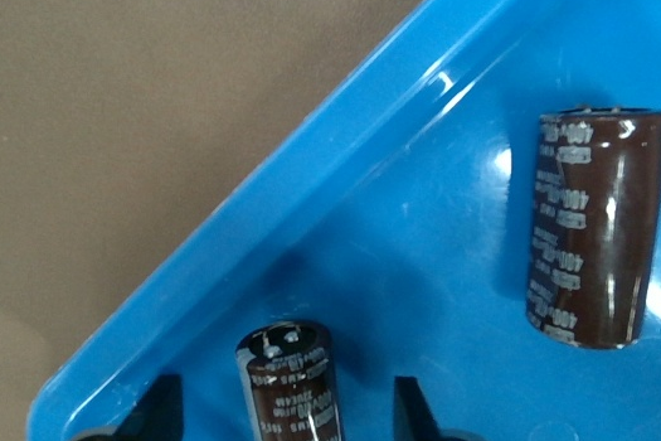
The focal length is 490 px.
- Which way should the wrist shift in the image, right or left, to go from hovering above the larger capacitor at (596, 229) to hovering above the smaller dark capacitor at (291, 421)?
- left
- I want to add a text label beside the larger capacitor at (596, 229) on its side facing the gripper. Should it go to the left or right of the larger capacitor at (596, 229)?
- left
